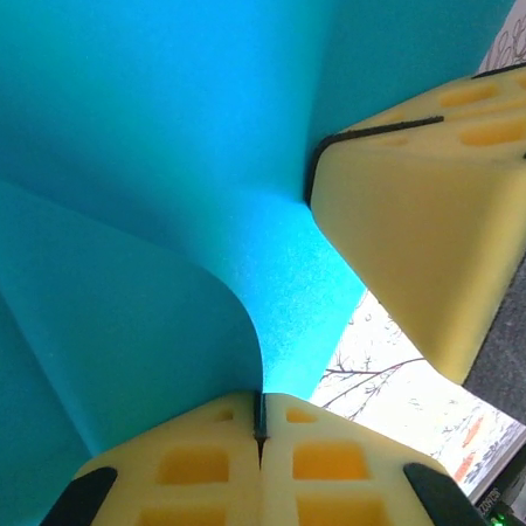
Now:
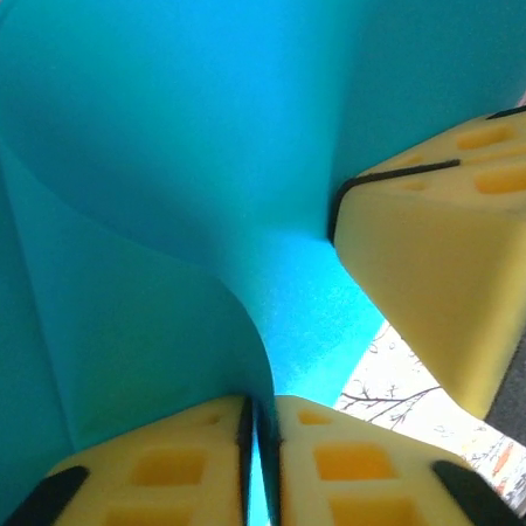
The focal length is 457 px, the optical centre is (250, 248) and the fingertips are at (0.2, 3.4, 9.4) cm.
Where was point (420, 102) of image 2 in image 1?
[397, 58]
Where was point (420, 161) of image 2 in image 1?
[402, 119]
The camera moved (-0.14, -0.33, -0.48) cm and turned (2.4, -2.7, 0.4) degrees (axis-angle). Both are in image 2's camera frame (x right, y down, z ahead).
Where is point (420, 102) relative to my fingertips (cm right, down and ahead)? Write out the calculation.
Same point in image 1: (397, 58)
Lens distortion: small
With the camera's turn undone = (397, 58) rotated by (-2.4, 2.7, -0.4) degrees = (417, 76)
Shift in y = 76 - 102 = -26 px
Pixels from centre = 76 - 248 = -172 px
Depth = (focal length * move down - pixels from centre * move ahead) / shift = (457 * (-0.33) - (-172) * (-0.48)) / (-26) = (-150.81 - 82.56) / (-26) = -233.37 / (-26) = 9.0 cm
Right of the camera = (x - centre x) * depth / focal length = (420 - 250) * 9.0 / 457 = 3.3 cm
Down from the camera = (y - centre y) * depth / focal length = (102 - 248) * 9.0 / 457 = -2.9 cm
Offset = (right, down, depth) - fingertips = (3.3, -2.9, 9.0) - (0.2, 3.4, 9.4) = (3.1, -6.3, -0.4) cm
Is that point where the fingertips would close? no
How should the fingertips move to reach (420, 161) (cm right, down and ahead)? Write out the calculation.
Same point in image 1: (402, 119)
Lens distortion: small
With the camera's turn undone = (402, 119) rotated by (-2.4, 2.7, -0.4) degrees = (424, 136)
Shift in y = 136 - 161 = -25 px
Pixels from centre = 136 - 248 = -112 px
Depth = (focal length * move down - pixels from centre * move ahead) / shift = (457 * (-0.33) - (-112) * (-0.48)) / (-25) = (-150.81 - 53.76) / (-25) = -204.57 / (-25) = 8.2 cm
Right of the camera = (x - centre x) * depth / focal length = (420 - 250) * 8.2 / 457 = 3.1 cm
Down from the camera = (y - centre y) * depth / focal length = (161 - 248) * 8.2 / 457 = -1.6 cm
Offset = (right, down, depth) - fingertips = (3.1, -1.6, 8.2) - (0.2, 3.4, 9.4) = (2.9, -5.0, -1.2) cm
Is that point where the fingertips would close? no
